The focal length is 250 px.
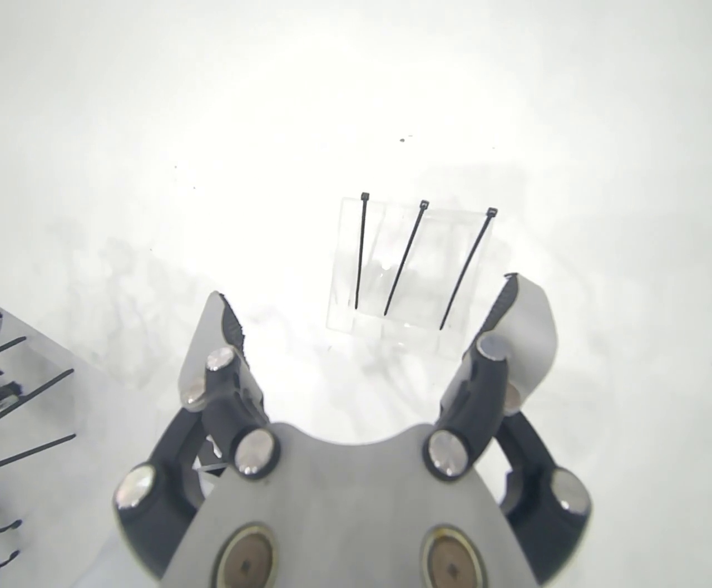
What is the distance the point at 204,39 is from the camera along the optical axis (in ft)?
0.66

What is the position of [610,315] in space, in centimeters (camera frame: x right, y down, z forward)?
(15.9, 2.6, 16.4)

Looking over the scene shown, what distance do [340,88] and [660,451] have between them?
13.38 inches

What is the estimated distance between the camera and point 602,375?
171 mm

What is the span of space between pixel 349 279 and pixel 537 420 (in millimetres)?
182

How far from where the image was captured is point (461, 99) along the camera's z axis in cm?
16.6

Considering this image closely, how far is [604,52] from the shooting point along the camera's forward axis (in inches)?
5.61

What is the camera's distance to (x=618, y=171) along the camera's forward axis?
0.497 ft

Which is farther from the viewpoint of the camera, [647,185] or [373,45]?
[373,45]

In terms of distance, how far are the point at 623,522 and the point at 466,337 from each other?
6.93 inches

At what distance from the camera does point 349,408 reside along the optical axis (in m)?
0.23

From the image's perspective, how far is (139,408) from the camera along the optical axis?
12.57 inches

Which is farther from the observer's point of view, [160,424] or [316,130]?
[160,424]

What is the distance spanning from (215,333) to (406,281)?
0.453 ft

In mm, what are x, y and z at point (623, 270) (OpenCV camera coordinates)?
(161, -4, 159)

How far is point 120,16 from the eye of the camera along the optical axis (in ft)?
0.71

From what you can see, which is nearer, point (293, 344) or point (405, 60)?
point (405, 60)

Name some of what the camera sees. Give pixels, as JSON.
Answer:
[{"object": "clear holder", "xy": [345, 312]}]
